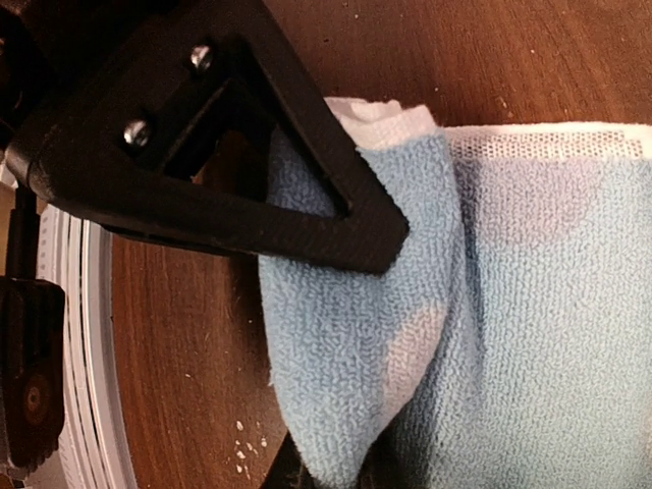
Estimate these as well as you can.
Need depth of point (223, 324) from the camera. Answer in inches. Just the number.
=> 5.3
what depth is point (253, 334) at
Answer in inches. Just the number.
=> 5.0
what depth is point (577, 476) at
Answer in inches. Just the number.
=> 2.5
